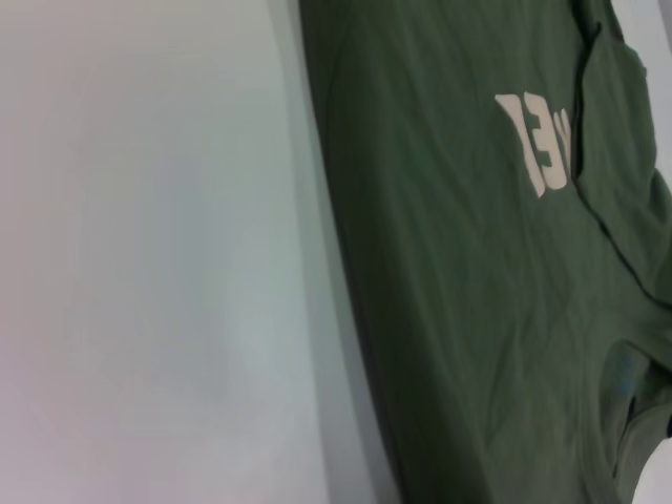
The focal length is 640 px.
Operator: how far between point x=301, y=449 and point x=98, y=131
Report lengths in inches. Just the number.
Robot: 3.8
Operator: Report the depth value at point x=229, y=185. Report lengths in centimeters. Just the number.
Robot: 17.2
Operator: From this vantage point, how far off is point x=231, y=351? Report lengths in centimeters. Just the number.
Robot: 16.2
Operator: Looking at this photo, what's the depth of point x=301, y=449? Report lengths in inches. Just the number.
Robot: 6.9
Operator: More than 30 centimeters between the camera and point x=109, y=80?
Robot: No.
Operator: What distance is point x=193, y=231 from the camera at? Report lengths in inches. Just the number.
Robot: 6.3
